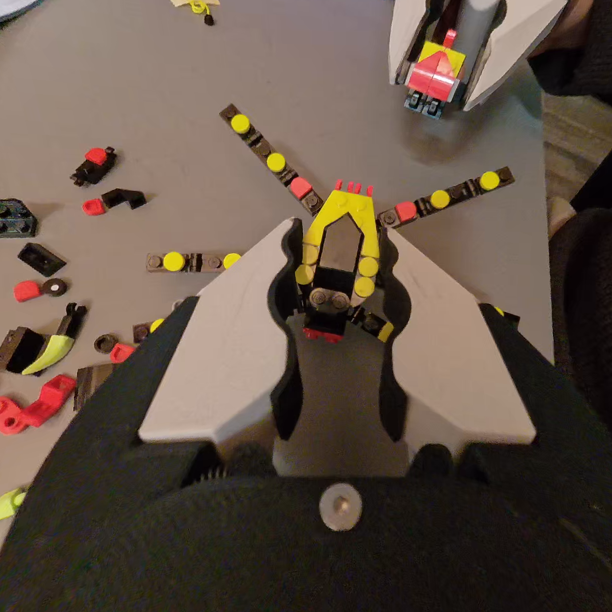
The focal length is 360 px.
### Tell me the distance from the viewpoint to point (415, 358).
~7.7 cm

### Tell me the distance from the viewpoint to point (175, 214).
~19.3 cm

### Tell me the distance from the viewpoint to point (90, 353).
~16.4 cm

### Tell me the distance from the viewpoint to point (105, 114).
~20.6 cm

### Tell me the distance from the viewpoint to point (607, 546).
~4.9 cm

